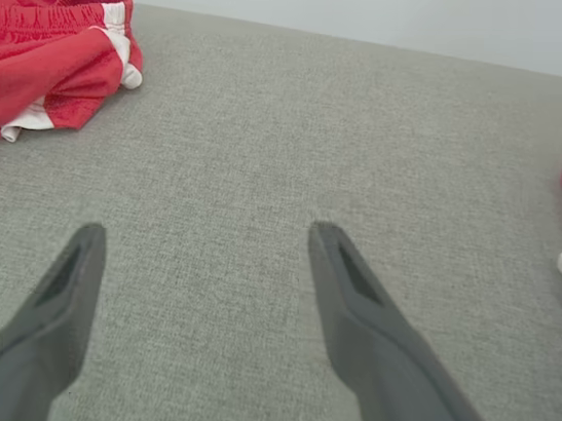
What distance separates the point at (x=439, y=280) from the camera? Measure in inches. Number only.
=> 8.6
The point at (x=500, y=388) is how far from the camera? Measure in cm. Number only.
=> 18.9
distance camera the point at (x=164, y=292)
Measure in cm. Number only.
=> 19.2
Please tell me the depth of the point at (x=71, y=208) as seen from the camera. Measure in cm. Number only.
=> 21.2
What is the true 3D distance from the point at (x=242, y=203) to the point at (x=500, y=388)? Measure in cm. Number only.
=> 12.5
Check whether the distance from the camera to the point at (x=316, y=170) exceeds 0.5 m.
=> no
